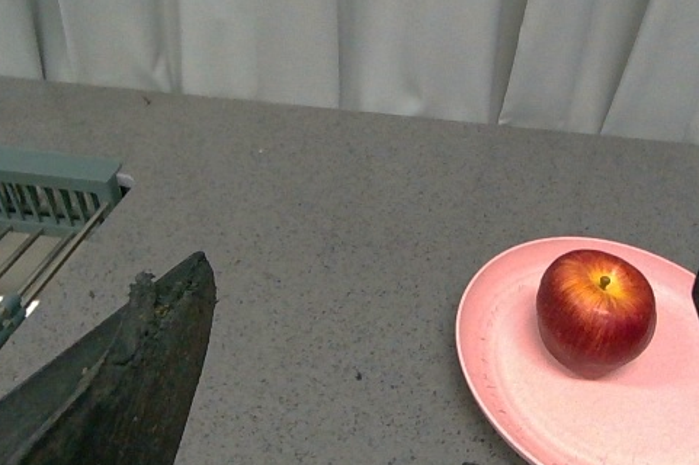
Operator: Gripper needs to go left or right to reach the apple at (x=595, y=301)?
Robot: Right for the apple at (x=595, y=301).
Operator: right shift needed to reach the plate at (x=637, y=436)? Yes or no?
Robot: yes
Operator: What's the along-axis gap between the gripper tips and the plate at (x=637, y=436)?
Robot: 6.2 inches.
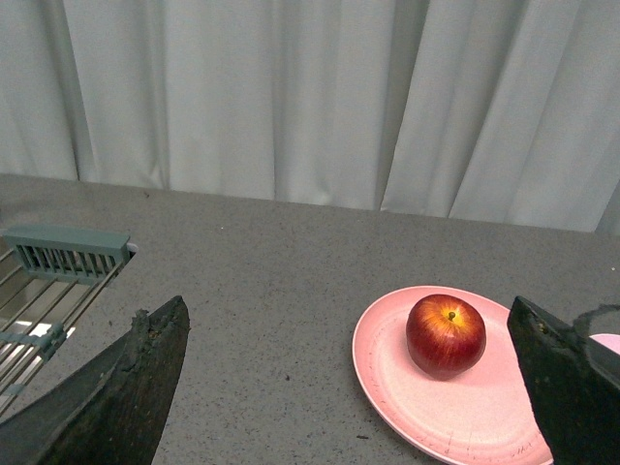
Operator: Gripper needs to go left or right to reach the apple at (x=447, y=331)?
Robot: Right for the apple at (x=447, y=331).
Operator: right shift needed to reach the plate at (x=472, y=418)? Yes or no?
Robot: yes
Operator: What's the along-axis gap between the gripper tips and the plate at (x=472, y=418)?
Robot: 6.2 inches.
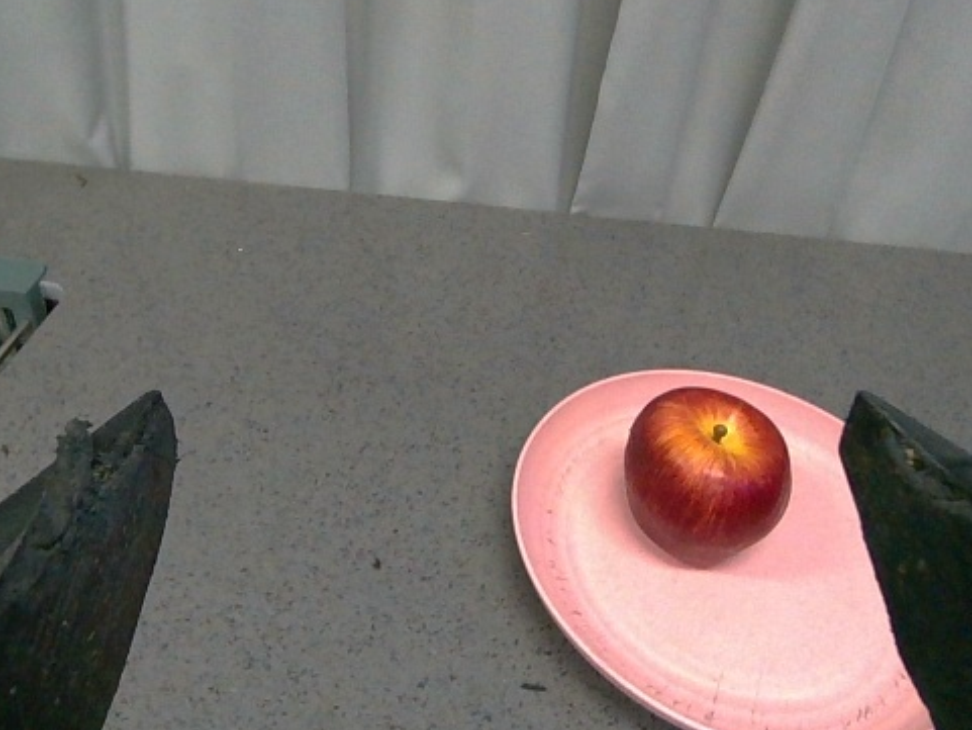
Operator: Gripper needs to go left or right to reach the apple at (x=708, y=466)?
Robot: Right for the apple at (x=708, y=466).
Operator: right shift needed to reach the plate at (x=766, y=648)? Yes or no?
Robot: yes
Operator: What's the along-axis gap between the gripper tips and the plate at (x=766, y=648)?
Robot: 6.2 inches.
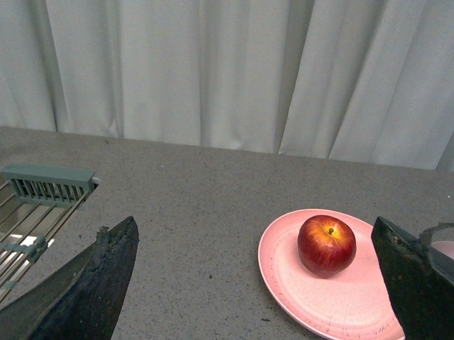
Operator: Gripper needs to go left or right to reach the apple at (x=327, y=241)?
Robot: Right for the apple at (x=327, y=241).
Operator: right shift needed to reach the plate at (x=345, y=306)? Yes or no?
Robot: yes
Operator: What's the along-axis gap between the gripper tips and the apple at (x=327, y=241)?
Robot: 7.9 inches.
